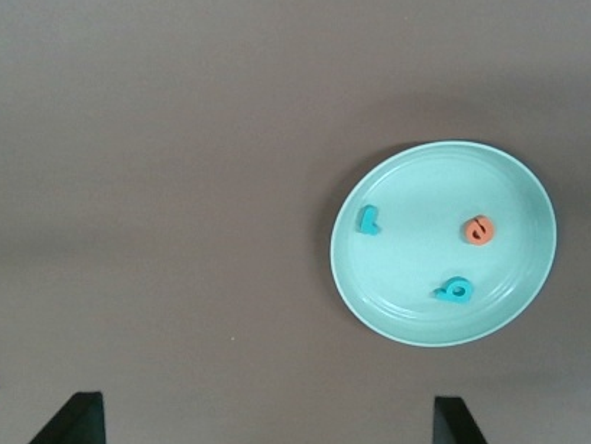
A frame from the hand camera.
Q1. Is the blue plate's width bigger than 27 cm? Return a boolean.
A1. false

